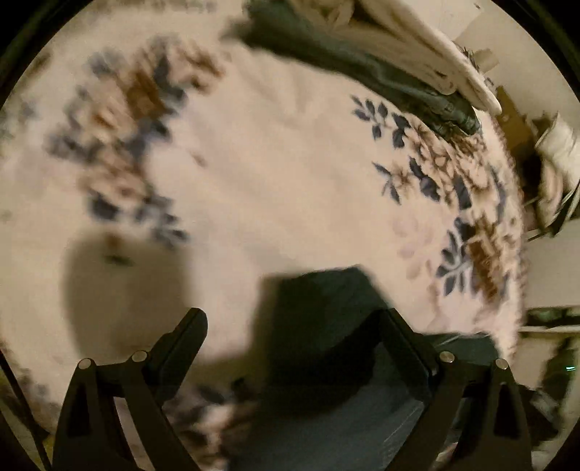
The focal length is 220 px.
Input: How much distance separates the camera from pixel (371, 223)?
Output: ~17.0 centimetres
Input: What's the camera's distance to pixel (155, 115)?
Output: ~12.9 centimetres
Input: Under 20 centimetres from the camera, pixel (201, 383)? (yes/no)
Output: yes
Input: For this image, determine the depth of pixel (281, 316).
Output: ~13.7 centimetres
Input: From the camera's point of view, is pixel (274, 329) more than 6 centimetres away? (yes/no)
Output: yes
